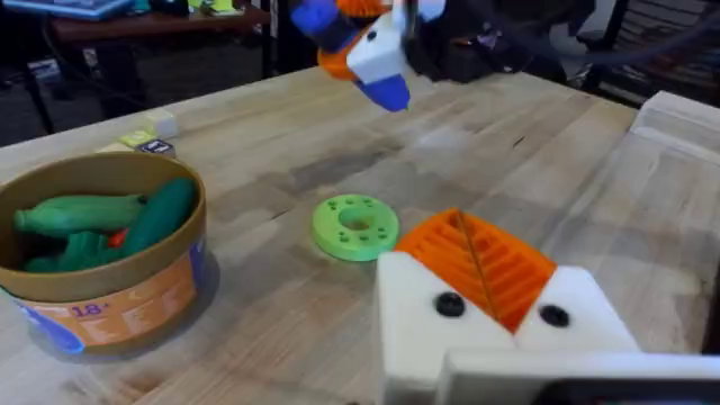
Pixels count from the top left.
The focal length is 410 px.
Which of the orange-brown bucket and the blue screwdriver is at the front, depth-wise?
Answer: the orange-brown bucket
What's the minimum gripper opening that fits around the lime-green disc?
Answer: approx. 0.088m
How much distance lies between the lime-green disc at (354, 228) and the blue screwdriver at (390, 92), point to point?
Answer: approx. 0.140m
